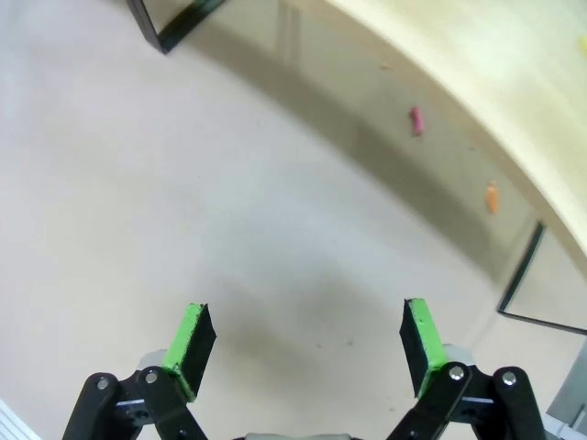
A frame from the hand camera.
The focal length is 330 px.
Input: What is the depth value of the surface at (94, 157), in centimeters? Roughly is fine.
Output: 24 cm
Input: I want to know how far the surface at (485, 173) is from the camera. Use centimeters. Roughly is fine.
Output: 27 cm
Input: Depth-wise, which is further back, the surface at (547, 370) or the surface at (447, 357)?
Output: The surface at (547, 370)
